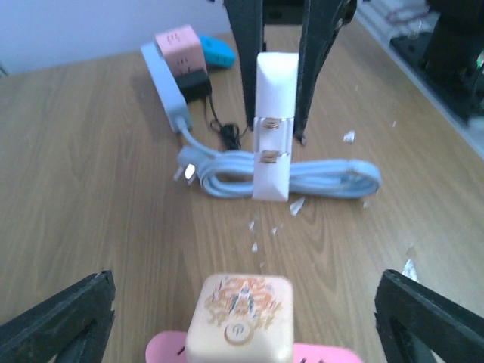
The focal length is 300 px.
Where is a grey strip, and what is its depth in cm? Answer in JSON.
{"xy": [168, 83], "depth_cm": 39.7}
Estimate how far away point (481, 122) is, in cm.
35.0
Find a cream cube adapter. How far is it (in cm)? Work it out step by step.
Location: (240, 313)
Opposite edges: (193, 318), (293, 318)
Size in pixels = 293 - 193 = 100 px
True size ≈ 5.5 cm
Distance from the camera = focal length · true size / size in pixels = 300 · 5.5 / 100 = 16.5 cm
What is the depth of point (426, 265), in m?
0.256
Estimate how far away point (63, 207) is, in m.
0.346
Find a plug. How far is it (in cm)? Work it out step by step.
Location: (273, 113)
Opposite edges: (271, 199), (277, 52)
Size in pixels = √((277 - 271)² + (199 - 52)²) = 147 px
True size ≈ 6.1 cm
Distance from the camera = focal length · true size / size in pixels = 300 · 6.1 / 147 = 12.4 cm
